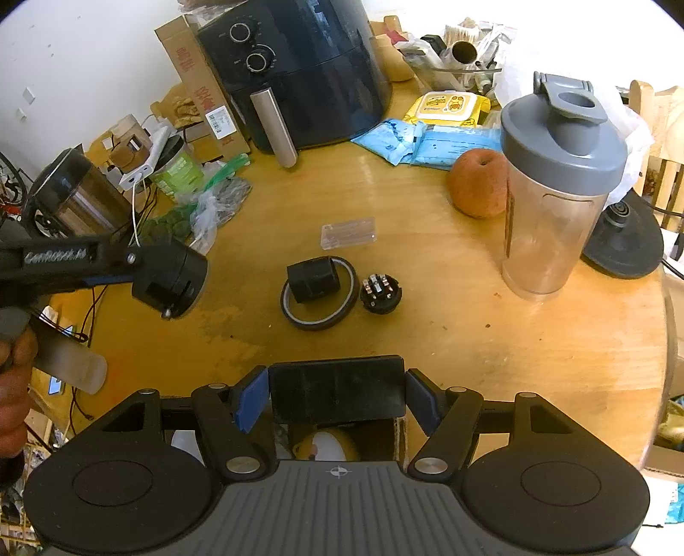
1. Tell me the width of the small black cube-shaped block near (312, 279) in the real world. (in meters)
0.049 m
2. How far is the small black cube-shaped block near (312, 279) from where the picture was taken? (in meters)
0.321 m
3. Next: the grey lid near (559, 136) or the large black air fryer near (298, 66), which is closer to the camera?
the grey lid
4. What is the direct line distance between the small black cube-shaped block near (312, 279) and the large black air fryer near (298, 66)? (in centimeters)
31.6 cm
